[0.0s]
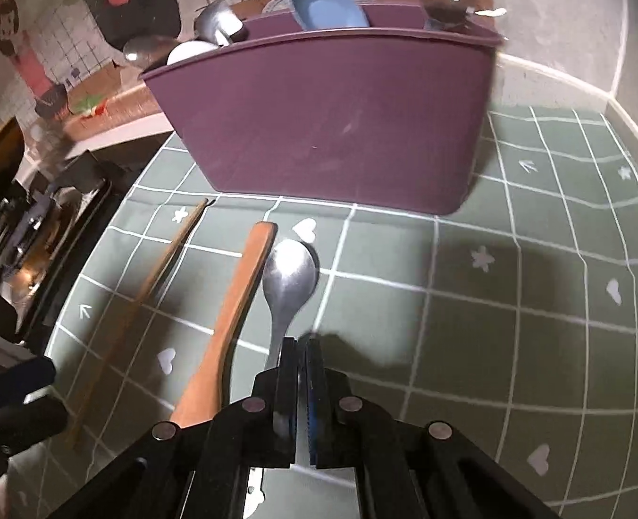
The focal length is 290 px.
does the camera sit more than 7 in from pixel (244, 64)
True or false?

false

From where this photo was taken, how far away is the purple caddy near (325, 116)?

4.9 in

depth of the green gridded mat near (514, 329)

4.5 in

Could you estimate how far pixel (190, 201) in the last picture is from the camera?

8.0 in

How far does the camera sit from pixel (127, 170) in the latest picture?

10.1 in

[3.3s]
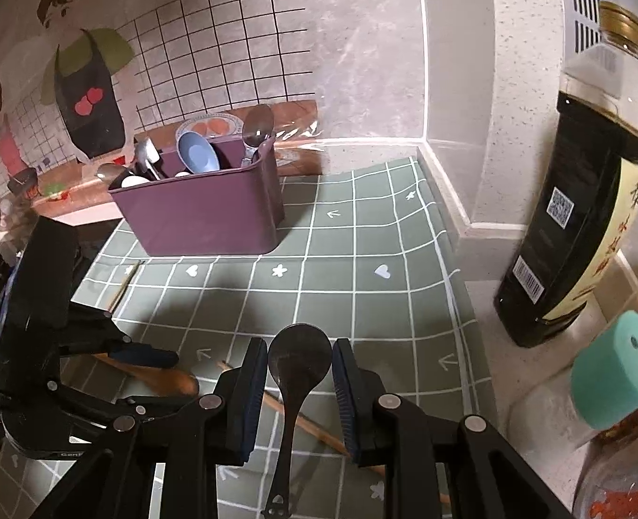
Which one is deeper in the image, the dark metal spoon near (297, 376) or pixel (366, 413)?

the dark metal spoon near (297, 376)

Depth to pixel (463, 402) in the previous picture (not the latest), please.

4.1 in

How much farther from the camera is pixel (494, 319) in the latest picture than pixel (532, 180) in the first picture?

2.4 in

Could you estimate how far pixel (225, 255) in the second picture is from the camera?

12.4 in

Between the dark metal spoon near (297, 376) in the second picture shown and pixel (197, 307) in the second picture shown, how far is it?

7.2 in

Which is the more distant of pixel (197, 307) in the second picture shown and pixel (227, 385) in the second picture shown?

pixel (197, 307) in the second picture shown

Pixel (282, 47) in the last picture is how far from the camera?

11.8 in

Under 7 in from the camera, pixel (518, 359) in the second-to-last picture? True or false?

true

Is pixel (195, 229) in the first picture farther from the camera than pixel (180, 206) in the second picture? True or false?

false

